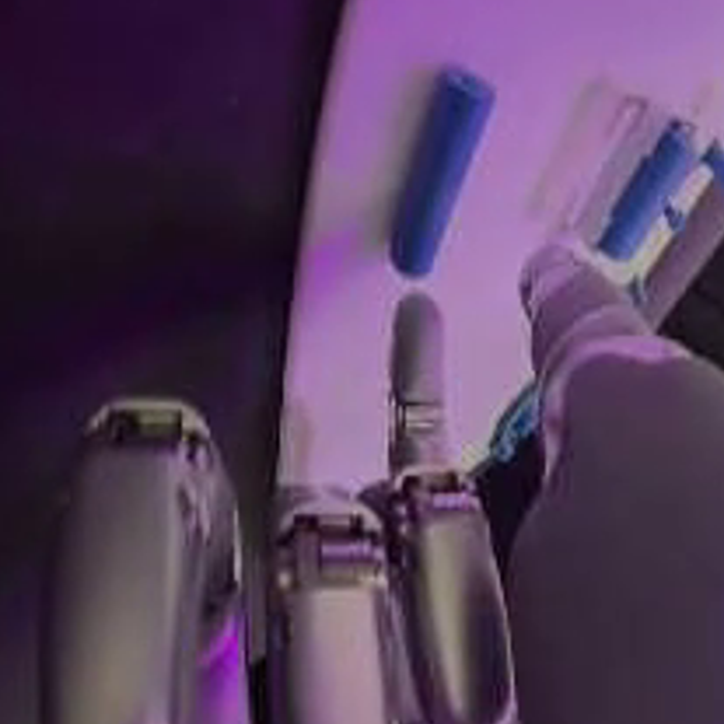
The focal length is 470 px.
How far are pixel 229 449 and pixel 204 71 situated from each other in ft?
0.355

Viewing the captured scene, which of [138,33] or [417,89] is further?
[417,89]

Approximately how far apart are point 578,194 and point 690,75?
3.71 inches

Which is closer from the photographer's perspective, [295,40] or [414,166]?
[295,40]

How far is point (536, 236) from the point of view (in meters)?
0.207

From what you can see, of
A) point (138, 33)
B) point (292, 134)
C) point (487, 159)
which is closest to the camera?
point (138, 33)

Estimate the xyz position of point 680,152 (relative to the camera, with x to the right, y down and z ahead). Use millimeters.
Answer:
(130, -78, 165)

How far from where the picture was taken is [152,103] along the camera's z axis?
0.087 metres

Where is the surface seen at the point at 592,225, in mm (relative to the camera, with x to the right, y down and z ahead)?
(104, -54, 200)

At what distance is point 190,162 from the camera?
10.0 centimetres

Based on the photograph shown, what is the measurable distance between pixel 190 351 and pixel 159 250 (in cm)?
3.1

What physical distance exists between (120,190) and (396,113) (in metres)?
0.067

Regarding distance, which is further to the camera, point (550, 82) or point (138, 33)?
point (550, 82)

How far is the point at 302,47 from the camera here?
0.097 meters

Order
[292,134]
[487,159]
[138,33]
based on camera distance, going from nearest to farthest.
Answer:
1. [138,33]
2. [292,134]
3. [487,159]

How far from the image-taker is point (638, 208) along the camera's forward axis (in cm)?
18.7

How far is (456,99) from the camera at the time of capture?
0.361 ft

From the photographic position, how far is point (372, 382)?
0.201m

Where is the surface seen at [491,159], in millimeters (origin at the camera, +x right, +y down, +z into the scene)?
(41, -56, 153)

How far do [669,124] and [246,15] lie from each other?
0.171 m

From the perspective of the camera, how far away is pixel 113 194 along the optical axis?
0.094m

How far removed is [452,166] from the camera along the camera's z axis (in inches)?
4.68
